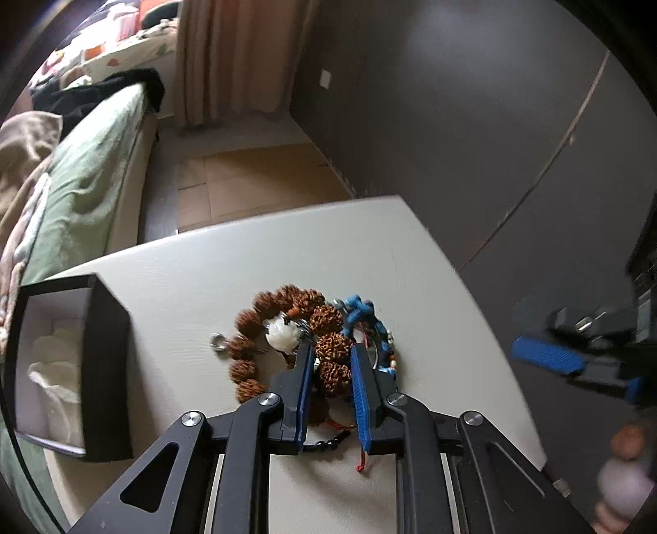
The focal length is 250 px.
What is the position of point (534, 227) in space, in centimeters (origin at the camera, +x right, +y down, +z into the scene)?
(42.6, -12.1, 39.2)

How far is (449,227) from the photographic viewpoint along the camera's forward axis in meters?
0.614

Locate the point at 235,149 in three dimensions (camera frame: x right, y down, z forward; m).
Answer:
(-0.454, -0.645, 1.018)

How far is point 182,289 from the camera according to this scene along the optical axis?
177mm

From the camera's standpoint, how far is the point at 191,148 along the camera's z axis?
98.0 centimetres

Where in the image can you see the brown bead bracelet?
(329, 349)

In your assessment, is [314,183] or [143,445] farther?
[314,183]

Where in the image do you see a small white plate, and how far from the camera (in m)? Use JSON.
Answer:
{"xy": [325, 79], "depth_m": 0.878}

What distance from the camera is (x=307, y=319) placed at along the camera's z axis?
153 millimetres

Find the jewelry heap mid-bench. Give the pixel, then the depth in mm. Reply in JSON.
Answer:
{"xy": [288, 247], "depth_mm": 219}

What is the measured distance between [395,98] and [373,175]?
0.970ft

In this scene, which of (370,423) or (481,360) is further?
(481,360)

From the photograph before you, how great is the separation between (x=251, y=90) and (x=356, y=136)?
2.537ft

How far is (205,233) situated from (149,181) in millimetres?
986

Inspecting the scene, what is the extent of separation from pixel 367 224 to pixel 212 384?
20.4cm

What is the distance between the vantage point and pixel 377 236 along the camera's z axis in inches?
9.71

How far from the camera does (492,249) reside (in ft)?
1.668

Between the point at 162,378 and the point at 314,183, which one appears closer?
the point at 162,378

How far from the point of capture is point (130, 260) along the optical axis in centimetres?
17.7

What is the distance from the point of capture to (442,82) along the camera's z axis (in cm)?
44.9
